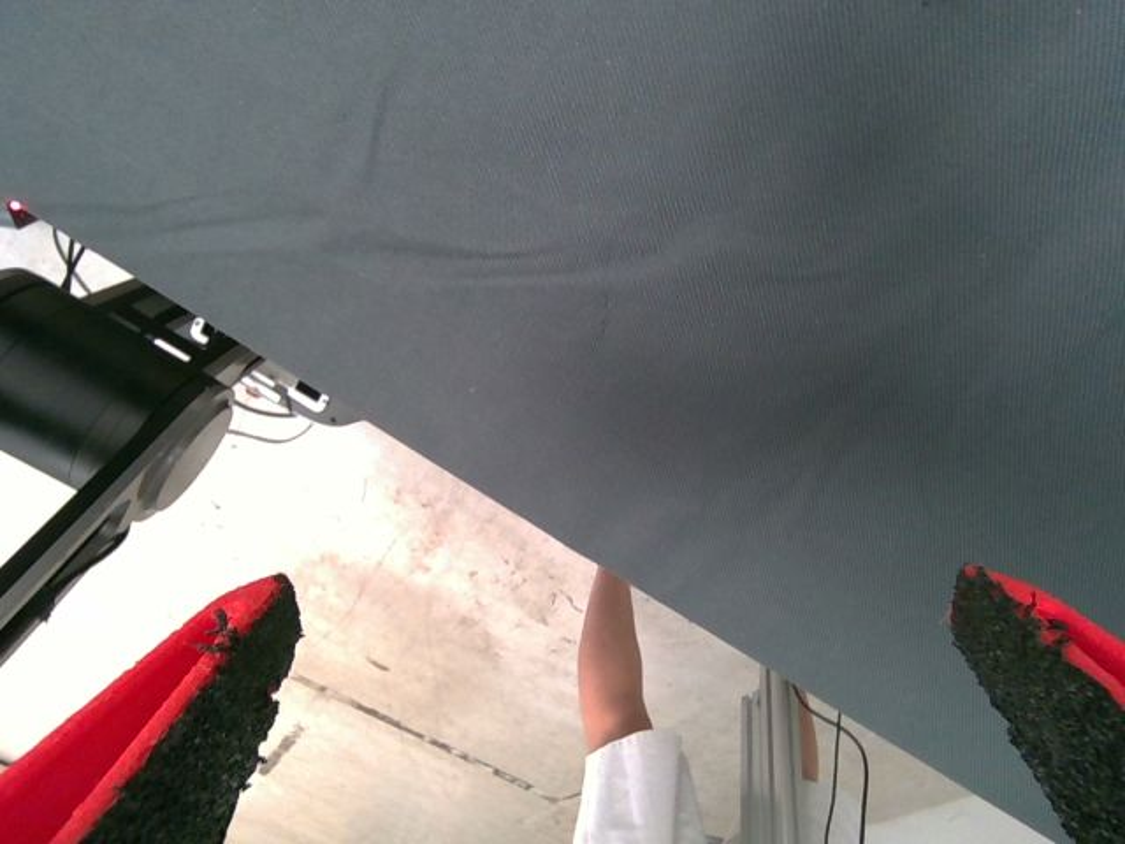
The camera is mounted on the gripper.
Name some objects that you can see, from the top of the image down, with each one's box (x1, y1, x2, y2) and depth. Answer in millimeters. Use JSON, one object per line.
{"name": "black cylindrical machine", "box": [0, 271, 232, 517], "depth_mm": 455}
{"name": "silver metal post", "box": [738, 666, 802, 844], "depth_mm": 982}

